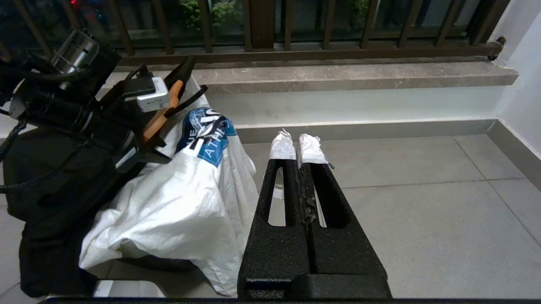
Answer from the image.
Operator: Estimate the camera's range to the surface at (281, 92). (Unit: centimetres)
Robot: 86.9
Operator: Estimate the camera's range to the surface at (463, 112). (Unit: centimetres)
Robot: 97.5
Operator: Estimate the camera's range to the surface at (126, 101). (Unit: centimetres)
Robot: 34.4
